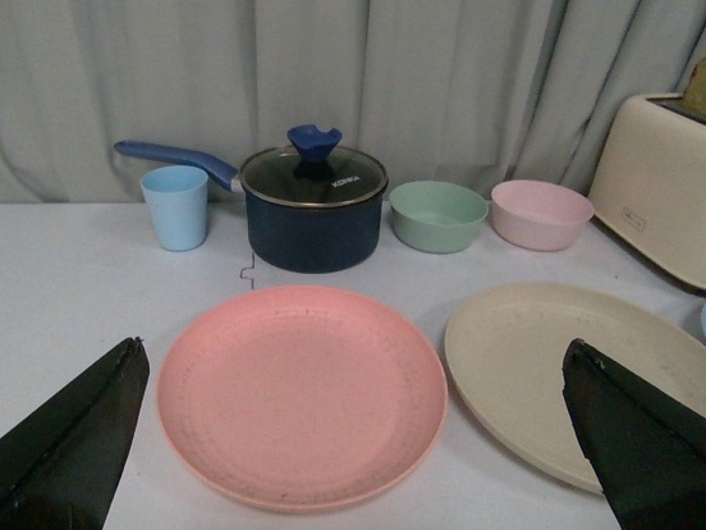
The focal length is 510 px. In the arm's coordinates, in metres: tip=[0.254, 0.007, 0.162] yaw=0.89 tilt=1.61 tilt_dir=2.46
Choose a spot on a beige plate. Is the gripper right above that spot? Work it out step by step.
Beige plate: at (523, 362)
Going straight down, the gripper lands: below the image
Error right in the image ~ 0.194 m
Error up in the image ~ 0.261 m
Image right, in the arm's axes = (cos(yaw), sin(yaw)) = (cos(0.89), sin(0.89)) = (0.629, 0.777)
Image up, in the arm's axes = (-sin(yaw), cos(yaw)) = (-0.777, 0.629)
Move = error right * image right + error up * image up = 0.194 * (0.629, 0.777) + 0.261 * (-0.777, 0.629) = (-0.081, 0.315) m
New position = tip + move = (0.254, 0.007) + (-0.081, 0.315) = (0.173, 0.322) m
Length of the move = sqrt((-0.081)**2 + 0.315**2) = 0.325 m
Lined up (within 0.02 m)? 0.325 >= 0.02, so no
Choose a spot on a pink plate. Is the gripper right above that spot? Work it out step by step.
Pink plate: at (301, 392)
Going straight down, the gripper lands: below the image
Error right in the image ~ -0.001 m
Error up in the image ~ 0.235 m
Image right, in the arm's axes = (cos(yaw), sin(yaw)) = (cos(0.89), sin(0.89)) = (0.629, 0.777)
Image up, in the arm's axes = (-sin(yaw), cos(yaw)) = (-0.777, 0.629)
Move = error right * image right + error up * image up = -0.001 * (0.629, 0.777) + 0.235 * (-0.777, 0.629) = (-0.183, 0.147) m
New position = tip + move = (0.254, 0.007) + (-0.183, 0.147) = (0.071, 0.154) m
Length of the move = sqrt((-0.183)**2 + 0.147**2) = 0.235 m
Lined up (within 0.02 m)? 0.235 >= 0.02, so no
